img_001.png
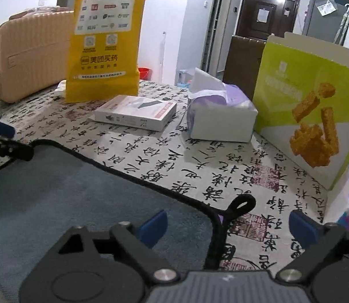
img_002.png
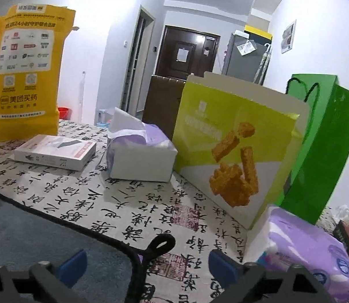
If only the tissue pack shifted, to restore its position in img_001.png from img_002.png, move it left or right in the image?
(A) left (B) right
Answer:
(B) right
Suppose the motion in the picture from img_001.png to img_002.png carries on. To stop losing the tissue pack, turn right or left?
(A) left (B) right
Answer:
(A) left
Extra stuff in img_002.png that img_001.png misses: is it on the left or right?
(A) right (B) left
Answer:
(A) right
